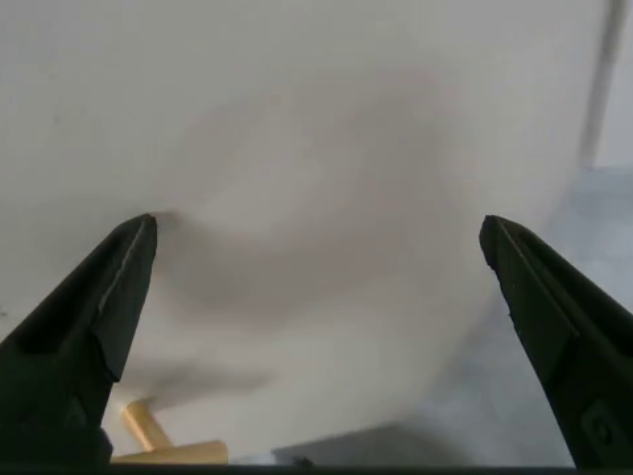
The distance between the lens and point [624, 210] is 0.621 meters.
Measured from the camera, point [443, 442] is 0.630 meters away.
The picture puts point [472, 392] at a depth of 0.633 meters.
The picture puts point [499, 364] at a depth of 0.629 meters.
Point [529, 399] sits 0.600 meters from the camera.
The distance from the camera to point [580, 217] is 0.644 meters.
